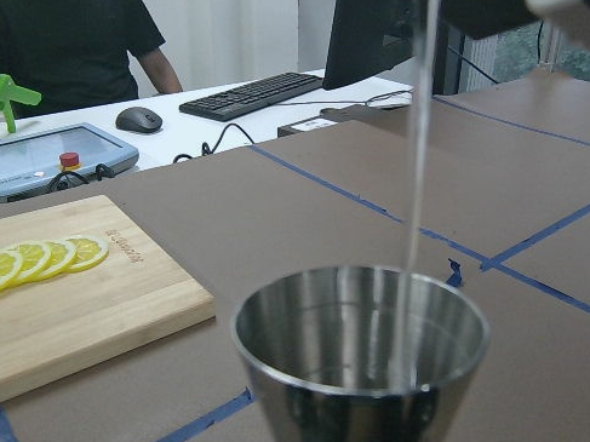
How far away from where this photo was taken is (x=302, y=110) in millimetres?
1323

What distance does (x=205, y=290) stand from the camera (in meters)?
0.444

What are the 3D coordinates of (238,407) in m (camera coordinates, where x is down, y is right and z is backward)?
(0.117, -0.036, -0.357)

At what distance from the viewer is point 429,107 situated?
3.244 ft

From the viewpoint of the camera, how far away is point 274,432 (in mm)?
232

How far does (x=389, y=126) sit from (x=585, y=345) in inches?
21.04

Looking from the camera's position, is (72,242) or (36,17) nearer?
(72,242)

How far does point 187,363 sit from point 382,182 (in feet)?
1.209

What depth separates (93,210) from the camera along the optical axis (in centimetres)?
56.7

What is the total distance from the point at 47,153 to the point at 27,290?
599 mm

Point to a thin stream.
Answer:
[422,126]

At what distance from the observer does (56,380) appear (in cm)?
37.7

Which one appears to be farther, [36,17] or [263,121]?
[36,17]

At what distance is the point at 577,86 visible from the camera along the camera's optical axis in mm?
1134

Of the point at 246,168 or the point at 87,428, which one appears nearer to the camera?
the point at 87,428

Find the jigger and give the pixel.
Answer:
[359,376]

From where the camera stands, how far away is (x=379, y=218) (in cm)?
59.4

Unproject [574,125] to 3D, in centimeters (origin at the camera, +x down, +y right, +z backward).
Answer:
(-15.4, 45.0, -89.4)

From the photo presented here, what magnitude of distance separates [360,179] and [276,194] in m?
0.110
